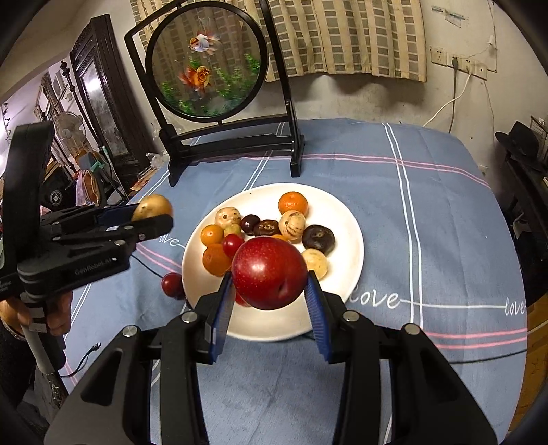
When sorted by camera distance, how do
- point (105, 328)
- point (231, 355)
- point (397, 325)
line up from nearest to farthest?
point (397, 325) < point (231, 355) < point (105, 328)

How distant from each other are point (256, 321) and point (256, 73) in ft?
1.406

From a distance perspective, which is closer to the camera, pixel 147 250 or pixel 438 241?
pixel 438 241

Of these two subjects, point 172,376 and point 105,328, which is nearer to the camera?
point 172,376

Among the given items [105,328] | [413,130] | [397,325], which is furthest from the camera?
[413,130]

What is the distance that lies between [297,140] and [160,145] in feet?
4.419

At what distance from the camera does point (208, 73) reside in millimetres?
350

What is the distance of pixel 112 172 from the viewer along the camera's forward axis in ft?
5.113

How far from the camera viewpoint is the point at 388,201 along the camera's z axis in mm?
306

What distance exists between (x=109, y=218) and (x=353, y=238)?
28.6 centimetres

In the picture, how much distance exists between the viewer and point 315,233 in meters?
0.279

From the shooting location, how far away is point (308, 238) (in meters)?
0.278

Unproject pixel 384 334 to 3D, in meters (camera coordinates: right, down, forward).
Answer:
(0.046, 0.046, 0.069)

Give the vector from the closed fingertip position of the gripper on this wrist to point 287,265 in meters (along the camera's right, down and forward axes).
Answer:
(0.007, -0.015, -0.025)

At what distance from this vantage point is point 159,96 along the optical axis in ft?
1.308

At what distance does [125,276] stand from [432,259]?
523 mm

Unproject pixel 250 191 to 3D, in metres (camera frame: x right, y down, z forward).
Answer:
(-0.037, -0.056, 0.367)

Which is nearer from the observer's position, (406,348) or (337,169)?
(406,348)

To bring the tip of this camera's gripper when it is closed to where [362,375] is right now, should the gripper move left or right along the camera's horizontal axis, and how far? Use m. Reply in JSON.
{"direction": "right", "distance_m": 0.026}

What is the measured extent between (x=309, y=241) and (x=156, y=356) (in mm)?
236

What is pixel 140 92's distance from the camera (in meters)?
1.106

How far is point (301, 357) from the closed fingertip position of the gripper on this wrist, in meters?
0.137

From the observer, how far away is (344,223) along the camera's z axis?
0.287m

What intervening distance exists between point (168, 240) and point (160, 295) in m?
0.111

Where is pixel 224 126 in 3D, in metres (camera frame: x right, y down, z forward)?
(-0.107, -0.225, 0.443)

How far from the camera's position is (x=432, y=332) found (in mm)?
165

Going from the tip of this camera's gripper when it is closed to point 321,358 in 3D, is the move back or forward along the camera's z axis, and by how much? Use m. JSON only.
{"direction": "forward", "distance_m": 0.064}
